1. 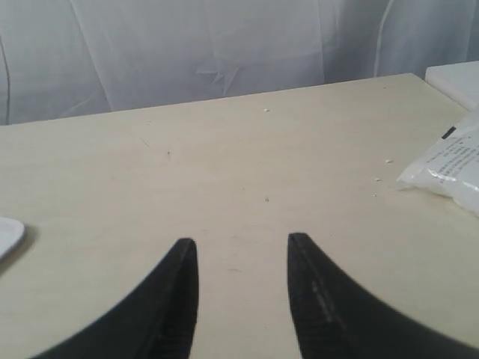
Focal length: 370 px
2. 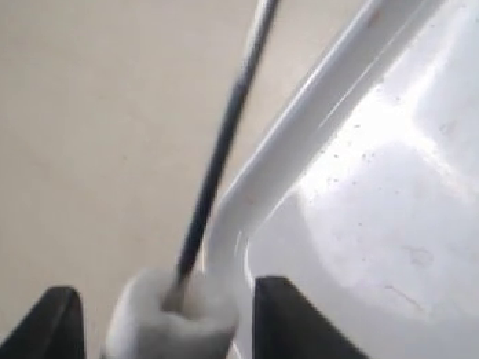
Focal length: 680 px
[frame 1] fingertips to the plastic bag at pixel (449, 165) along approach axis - 24.6 centimeters
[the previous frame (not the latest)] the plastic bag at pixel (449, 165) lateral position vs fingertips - Right by 21.2 centimeters
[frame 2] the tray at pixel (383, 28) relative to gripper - Right by 7.3 centimeters, up by 3.3 centimeters and forward by 12.2 centimeters
